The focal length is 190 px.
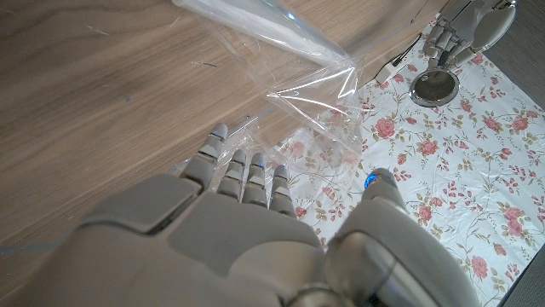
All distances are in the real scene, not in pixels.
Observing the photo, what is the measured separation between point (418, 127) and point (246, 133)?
73.1 centimetres

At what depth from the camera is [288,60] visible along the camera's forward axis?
35.0 cm

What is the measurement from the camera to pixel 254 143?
566 millimetres

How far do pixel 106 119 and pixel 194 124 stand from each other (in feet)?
0.405

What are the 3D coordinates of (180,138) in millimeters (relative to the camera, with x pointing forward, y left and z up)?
(335, 169, 35)

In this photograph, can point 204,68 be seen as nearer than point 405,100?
Yes

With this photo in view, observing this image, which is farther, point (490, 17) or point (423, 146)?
point (423, 146)

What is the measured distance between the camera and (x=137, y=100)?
227 millimetres

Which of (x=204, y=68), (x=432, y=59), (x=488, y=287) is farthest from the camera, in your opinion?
(x=488, y=287)

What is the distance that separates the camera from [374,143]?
75.6 cm

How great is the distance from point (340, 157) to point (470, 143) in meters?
0.545

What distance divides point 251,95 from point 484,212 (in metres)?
0.930

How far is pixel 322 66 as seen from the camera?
37.3 centimetres

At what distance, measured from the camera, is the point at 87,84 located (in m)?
0.183

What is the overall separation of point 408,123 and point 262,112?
67.1 cm

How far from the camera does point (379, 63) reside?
726mm

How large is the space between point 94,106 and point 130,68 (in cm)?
5.6

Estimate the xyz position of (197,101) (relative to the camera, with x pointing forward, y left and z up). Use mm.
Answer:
(291, 121, 82)

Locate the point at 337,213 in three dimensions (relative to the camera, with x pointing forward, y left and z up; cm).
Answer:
(69.3, -22.7, -18.2)

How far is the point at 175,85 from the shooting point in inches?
9.66

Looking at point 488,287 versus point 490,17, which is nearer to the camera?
point 490,17

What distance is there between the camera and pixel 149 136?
285 millimetres

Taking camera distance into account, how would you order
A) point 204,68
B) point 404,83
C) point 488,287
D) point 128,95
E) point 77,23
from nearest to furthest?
1. point 77,23
2. point 128,95
3. point 204,68
4. point 488,287
5. point 404,83
